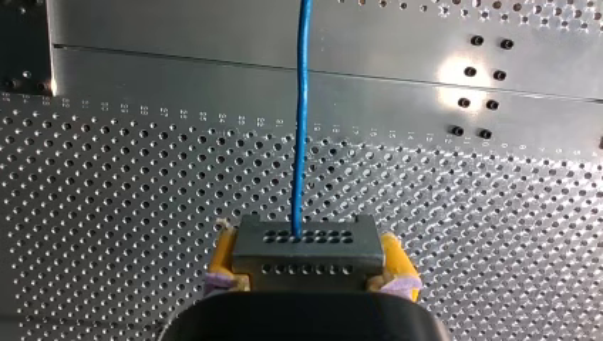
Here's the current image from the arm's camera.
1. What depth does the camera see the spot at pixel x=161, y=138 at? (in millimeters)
Approx. 452 mm.
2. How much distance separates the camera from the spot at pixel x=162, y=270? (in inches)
Approx. 19.8 in.
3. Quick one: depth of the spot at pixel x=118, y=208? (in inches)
Approx. 18.7 in.
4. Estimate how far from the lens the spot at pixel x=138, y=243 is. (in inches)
Approx. 19.4 in.
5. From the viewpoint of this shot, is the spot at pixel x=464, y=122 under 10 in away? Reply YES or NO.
NO.
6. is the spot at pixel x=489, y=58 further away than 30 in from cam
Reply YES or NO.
NO.
